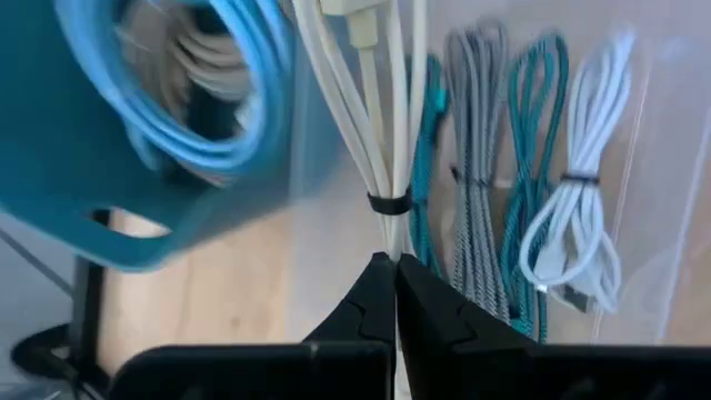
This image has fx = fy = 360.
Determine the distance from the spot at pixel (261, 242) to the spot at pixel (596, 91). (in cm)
About 22.4 cm, straight-line.
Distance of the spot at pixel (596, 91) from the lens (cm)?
15.6 cm from the camera.
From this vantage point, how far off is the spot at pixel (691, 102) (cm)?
Roughly 15.0 cm.
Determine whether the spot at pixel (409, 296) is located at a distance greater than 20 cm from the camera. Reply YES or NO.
NO
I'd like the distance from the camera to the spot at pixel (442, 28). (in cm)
Approximately 19.0 cm.
